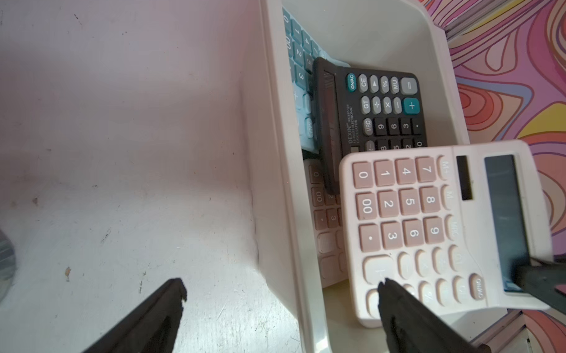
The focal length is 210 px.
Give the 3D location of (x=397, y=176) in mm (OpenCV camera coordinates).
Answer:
(92, 0, 170)

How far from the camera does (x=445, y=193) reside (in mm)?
173

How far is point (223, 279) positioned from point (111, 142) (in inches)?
6.81

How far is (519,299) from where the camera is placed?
16.5cm

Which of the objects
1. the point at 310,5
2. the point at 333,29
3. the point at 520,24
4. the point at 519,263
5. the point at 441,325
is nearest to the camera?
the point at 441,325

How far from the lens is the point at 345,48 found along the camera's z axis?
0.26 meters

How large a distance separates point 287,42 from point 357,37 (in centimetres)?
11.9

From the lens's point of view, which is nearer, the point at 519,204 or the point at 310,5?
the point at 519,204

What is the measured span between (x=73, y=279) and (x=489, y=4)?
97.9 cm

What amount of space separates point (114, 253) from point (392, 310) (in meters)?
0.22

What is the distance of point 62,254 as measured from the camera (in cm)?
17.2

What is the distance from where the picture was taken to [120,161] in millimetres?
201

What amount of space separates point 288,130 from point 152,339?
0.361 feet

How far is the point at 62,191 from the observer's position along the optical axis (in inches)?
7.02

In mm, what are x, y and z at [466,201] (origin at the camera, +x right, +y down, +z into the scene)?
(150, 19, 174)

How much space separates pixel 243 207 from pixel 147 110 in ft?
0.47

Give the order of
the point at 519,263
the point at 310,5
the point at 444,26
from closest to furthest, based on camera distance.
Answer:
1. the point at 519,263
2. the point at 310,5
3. the point at 444,26

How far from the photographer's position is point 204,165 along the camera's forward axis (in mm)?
237

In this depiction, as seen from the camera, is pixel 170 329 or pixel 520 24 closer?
pixel 170 329

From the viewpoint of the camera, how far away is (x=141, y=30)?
0.23m

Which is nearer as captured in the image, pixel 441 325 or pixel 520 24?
pixel 441 325

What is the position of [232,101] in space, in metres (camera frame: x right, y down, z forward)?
(-0.065, -0.090, 0.265)

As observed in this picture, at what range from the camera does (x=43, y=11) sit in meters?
0.19
